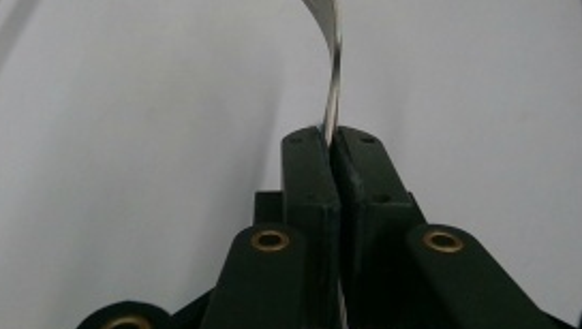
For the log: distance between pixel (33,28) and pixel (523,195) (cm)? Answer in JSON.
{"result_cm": 20.1}
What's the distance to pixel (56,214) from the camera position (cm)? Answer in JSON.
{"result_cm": 15.5}
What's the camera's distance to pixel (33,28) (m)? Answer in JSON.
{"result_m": 0.189}
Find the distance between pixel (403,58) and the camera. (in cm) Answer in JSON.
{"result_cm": 18.5}
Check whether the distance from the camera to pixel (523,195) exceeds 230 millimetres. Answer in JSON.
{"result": false}
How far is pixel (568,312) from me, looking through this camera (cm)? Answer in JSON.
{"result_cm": 14.3}
